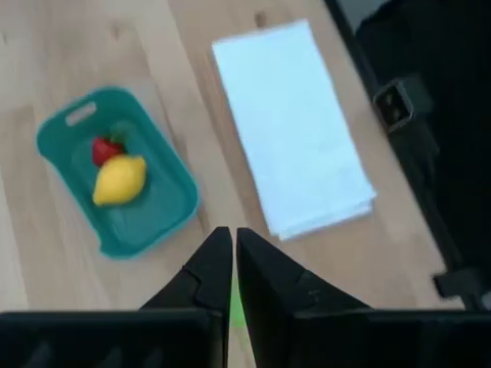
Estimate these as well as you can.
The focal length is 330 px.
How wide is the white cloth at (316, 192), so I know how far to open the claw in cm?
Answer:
approximately 11.5 cm
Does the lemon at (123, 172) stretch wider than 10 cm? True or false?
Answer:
false
